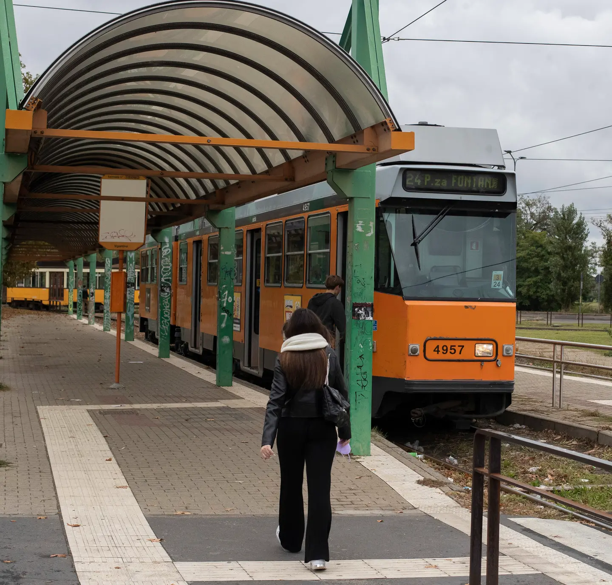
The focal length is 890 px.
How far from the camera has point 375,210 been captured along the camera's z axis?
9.99 metres

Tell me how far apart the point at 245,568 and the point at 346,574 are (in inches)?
23.1

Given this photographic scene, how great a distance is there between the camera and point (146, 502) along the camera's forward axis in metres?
6.63

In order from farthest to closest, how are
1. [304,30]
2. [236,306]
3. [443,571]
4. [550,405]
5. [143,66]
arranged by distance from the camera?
[236,306], [550,405], [143,66], [304,30], [443,571]

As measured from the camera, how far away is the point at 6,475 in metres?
7.25

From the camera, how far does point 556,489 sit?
7738 mm

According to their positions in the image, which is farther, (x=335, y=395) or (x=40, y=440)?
(x=40, y=440)

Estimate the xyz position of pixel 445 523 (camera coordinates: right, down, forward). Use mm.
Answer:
(1001, 1658, 6418)

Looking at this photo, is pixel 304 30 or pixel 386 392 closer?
pixel 304 30

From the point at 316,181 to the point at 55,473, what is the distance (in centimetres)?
458

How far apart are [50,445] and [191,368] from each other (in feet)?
27.9

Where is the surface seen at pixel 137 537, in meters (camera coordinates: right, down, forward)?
(-1.08, 1.57, 5.74)

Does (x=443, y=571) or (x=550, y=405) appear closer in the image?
(x=443, y=571)

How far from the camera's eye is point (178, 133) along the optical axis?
13.0 m

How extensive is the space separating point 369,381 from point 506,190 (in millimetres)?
3204

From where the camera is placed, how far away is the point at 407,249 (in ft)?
33.5

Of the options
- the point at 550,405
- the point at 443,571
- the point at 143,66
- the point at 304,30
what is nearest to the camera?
the point at 443,571

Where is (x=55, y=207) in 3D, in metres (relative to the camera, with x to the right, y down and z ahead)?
(-5.29, -1.80, 18.91)

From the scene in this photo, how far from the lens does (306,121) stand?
9820 mm

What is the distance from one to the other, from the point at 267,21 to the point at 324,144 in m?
1.25

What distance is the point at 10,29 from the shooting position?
8.38 m

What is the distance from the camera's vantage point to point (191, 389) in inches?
537

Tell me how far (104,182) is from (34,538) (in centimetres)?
701
